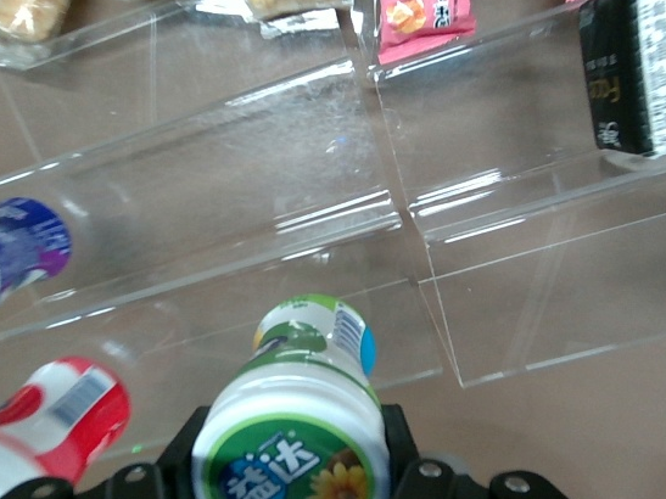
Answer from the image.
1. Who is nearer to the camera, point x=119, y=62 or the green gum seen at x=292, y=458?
green gum seen at x=292, y=458
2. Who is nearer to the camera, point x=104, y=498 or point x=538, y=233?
point x=104, y=498
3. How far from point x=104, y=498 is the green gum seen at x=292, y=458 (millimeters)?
44
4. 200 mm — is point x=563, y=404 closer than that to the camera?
no
